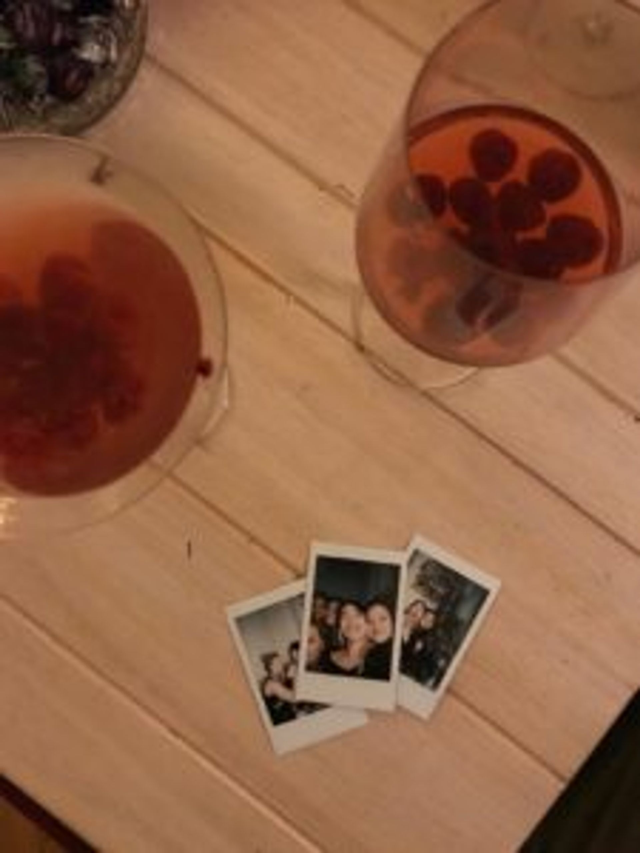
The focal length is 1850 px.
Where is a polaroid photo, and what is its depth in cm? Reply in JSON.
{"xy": [439, 622], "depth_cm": 99.4}
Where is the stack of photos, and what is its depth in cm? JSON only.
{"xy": [357, 636], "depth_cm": 99.3}
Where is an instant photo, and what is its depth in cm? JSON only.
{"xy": [282, 668], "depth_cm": 98.7}
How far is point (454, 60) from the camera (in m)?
0.969
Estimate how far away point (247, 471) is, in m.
1.003
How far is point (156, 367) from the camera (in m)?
0.962
